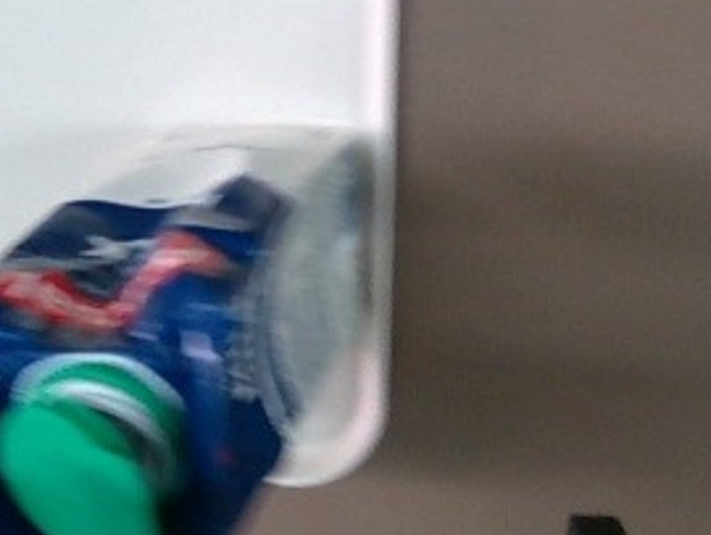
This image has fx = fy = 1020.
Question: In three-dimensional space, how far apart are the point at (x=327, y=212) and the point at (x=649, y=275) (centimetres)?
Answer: roughly 12.7 cm

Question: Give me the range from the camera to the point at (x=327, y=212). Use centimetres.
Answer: Around 31.5 cm.

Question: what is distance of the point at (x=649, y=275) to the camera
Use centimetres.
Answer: That's 36.7 cm.

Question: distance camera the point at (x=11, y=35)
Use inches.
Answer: I'd estimate 14.2 in.

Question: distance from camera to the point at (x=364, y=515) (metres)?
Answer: Looks like 0.406 m.

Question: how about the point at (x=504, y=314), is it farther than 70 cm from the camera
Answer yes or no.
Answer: No

